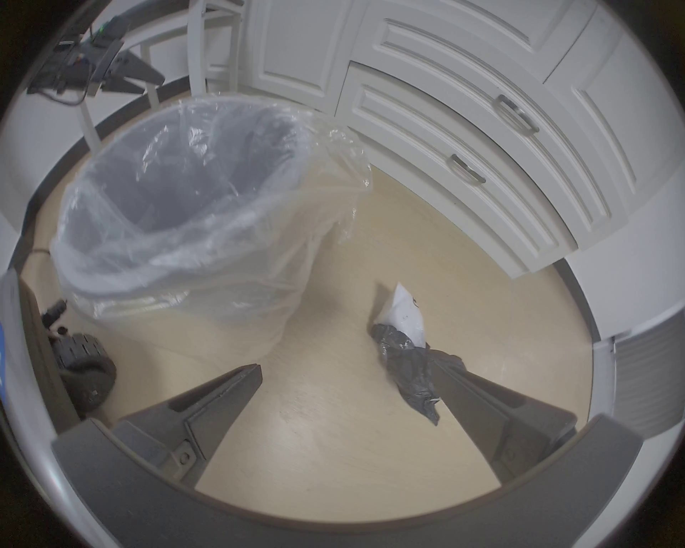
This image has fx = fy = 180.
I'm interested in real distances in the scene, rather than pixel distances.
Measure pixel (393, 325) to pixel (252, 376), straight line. 236 millimetres.
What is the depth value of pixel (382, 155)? 488 millimetres.
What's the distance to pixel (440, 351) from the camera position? 247 millimetres.
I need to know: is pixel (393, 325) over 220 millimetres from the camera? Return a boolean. True
